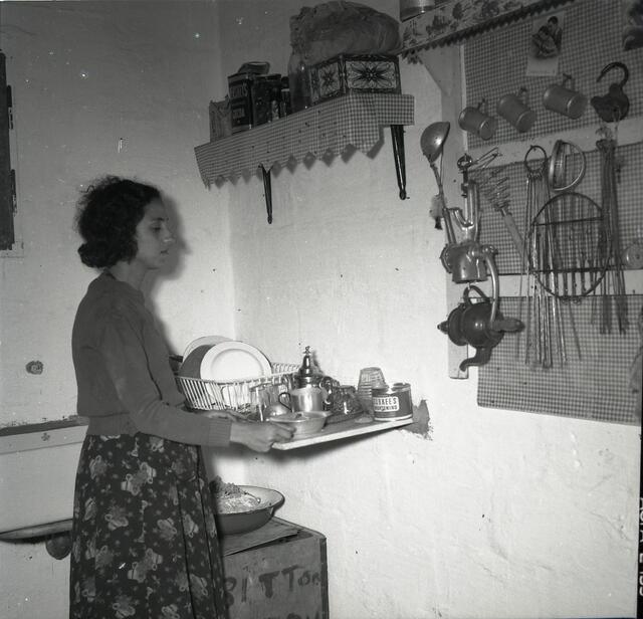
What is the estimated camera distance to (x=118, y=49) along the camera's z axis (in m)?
2.51

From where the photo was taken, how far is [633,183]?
1495mm

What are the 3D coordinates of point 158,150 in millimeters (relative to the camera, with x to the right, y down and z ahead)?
(-554, -540, 2590)

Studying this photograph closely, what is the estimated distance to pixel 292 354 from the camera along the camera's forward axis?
248 cm

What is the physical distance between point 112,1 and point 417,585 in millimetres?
2034

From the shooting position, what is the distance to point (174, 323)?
2627mm

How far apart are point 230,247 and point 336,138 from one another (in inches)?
35.0

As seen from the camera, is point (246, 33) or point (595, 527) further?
point (246, 33)

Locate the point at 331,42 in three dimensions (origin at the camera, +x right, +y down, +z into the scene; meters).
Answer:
(0.02, -0.68, 1.94)

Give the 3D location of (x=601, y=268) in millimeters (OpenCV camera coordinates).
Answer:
(566, -82, 1544)

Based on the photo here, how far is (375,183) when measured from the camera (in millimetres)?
2127

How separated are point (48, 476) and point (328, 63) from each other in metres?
1.45

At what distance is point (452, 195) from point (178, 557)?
108cm

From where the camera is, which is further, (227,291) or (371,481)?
(227,291)

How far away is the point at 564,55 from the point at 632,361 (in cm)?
65

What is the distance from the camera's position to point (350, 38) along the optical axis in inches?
75.0

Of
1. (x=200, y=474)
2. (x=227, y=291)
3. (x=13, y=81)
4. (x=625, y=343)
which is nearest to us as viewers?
(x=625, y=343)

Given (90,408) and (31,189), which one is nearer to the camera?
(90,408)

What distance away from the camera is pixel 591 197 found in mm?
1565

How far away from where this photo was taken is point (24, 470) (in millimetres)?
2268

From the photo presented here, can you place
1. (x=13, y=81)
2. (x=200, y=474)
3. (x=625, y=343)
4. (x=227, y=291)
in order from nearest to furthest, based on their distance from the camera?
(x=625, y=343), (x=200, y=474), (x=13, y=81), (x=227, y=291)

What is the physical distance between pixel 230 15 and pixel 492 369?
1622 mm

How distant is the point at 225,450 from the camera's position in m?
2.70
